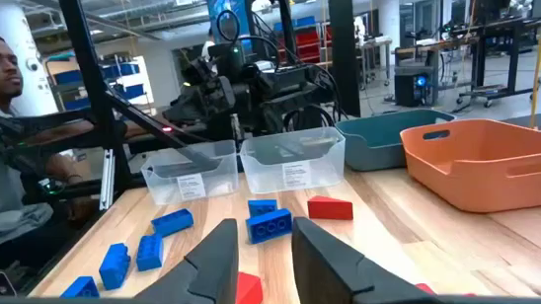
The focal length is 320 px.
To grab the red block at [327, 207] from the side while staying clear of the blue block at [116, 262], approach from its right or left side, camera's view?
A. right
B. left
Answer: A.
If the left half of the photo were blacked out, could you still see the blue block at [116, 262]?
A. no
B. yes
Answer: A.
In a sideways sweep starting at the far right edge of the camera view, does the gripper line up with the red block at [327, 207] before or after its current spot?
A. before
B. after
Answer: A.
